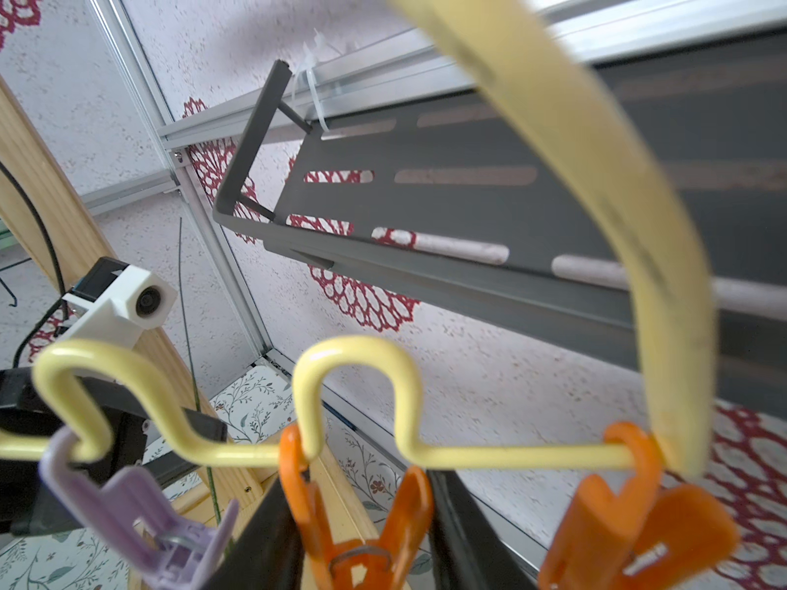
<question>Tell me the distance from the viewpoint to the orange clothespin located at x=385, y=554. (in inches) No need to be exact.</question>
<answer>3 in</answer>
<question>Q: lateral offset of the lilac clothespin located at x=119, y=511 from the end effector's fingertips. (in inches) No need to be exact.</question>
<answer>Left by 3 in</answer>
<question>For the lilac clothespin located at x=119, y=511, give the up-or-down offset from the gripper's boresight in the wrist image. (in inches) No need to be exact.</question>
<answer>Down by 1 in</answer>
